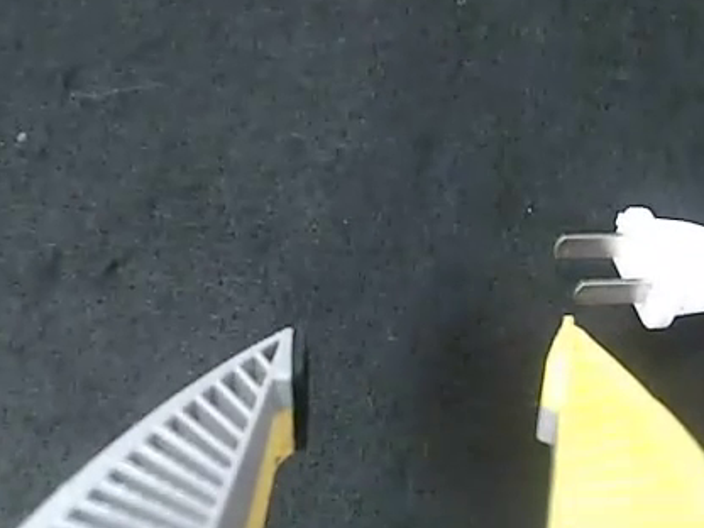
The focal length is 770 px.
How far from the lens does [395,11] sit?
16.8 centimetres

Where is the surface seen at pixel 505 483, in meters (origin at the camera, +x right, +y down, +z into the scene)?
(0.032, 0.045, 0.162)

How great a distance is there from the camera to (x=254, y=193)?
0.168 metres

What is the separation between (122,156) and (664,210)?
0.118 metres

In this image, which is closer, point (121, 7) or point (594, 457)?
point (594, 457)

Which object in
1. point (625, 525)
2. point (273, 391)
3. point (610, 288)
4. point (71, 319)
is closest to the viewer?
point (625, 525)

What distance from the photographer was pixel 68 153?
0.558 feet

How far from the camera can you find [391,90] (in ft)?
0.550

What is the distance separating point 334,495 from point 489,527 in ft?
0.107

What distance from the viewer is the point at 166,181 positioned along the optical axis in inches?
6.65

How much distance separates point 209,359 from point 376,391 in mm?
37

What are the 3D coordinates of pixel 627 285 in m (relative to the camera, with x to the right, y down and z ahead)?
(0.053, 0.004, 0.149)

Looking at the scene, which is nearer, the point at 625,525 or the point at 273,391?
the point at 625,525

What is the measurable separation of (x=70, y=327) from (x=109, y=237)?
0.070 ft

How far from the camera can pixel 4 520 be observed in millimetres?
167

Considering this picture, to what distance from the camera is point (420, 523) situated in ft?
0.534

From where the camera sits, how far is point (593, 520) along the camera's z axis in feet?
0.288
